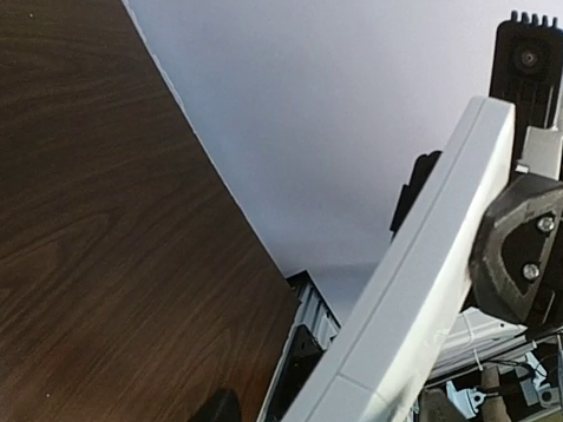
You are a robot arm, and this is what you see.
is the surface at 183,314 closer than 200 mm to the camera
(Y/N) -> N.
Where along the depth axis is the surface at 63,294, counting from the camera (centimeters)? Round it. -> 29 cm.
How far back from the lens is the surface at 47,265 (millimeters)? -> 290 mm.
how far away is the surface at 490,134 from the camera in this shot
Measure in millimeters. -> 102 mm.
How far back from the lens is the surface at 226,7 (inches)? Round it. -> 23 in.
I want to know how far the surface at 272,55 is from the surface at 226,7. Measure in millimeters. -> 114 mm.
